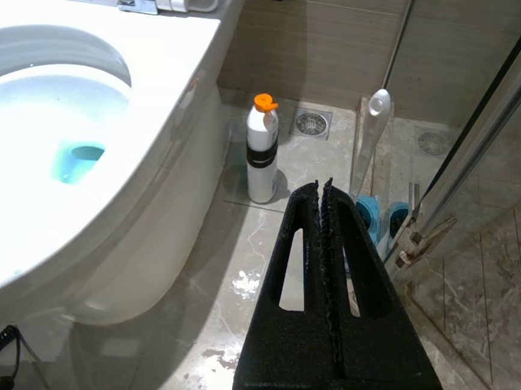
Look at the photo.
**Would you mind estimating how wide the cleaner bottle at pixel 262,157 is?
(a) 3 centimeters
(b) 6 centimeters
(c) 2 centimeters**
b

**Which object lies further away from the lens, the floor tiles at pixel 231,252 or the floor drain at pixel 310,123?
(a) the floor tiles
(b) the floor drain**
b

